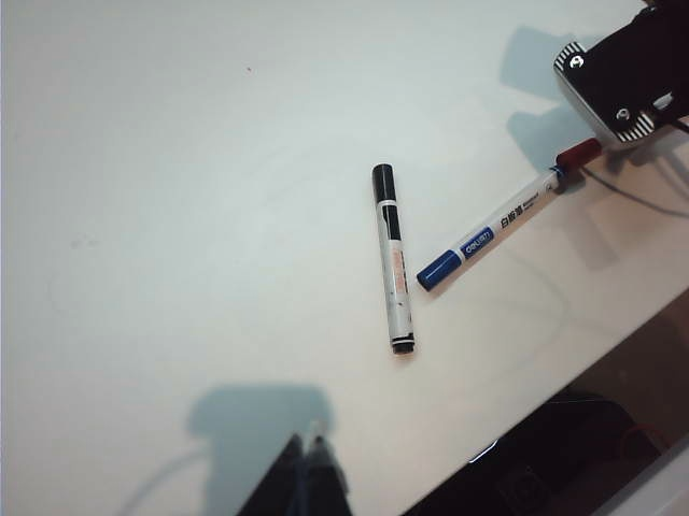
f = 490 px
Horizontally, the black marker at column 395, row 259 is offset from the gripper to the right.
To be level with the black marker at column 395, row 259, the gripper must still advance 24 cm.
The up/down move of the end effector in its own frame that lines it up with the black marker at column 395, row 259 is 9 cm down.
